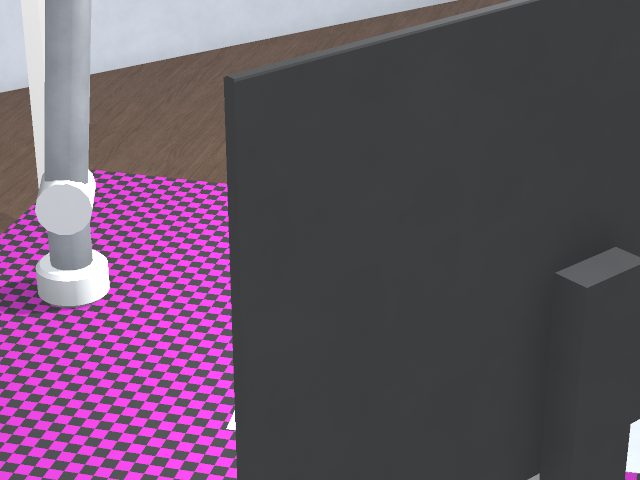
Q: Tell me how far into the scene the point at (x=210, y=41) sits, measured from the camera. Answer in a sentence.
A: The point at (x=210, y=41) has a depth from the camera of 4.08 m.
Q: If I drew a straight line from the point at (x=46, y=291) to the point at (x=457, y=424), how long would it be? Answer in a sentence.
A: The actual distance between the point at (x=46, y=291) and the point at (x=457, y=424) is close to 0.66 m.
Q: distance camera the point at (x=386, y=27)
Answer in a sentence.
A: The estimated depth of the point at (x=386, y=27) from the camera is 4.28 m.
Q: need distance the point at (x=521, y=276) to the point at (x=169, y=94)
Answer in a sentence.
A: The direct distance between the point at (x=521, y=276) and the point at (x=169, y=94) works out to 3.00 m.
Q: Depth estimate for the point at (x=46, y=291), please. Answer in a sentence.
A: The point at (x=46, y=291) has a depth from the camera of 1.40 m.
